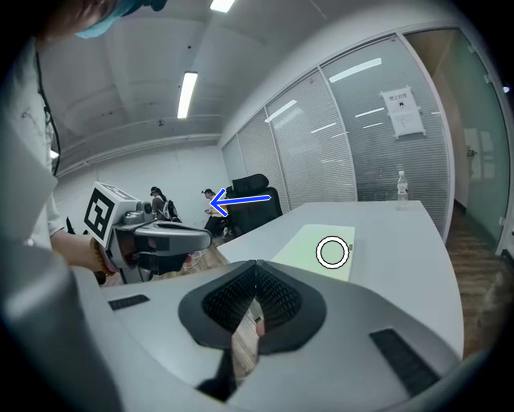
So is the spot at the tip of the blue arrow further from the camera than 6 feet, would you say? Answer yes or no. Yes.
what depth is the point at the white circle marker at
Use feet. 1.1
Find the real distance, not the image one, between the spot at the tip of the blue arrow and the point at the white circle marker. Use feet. 8.7
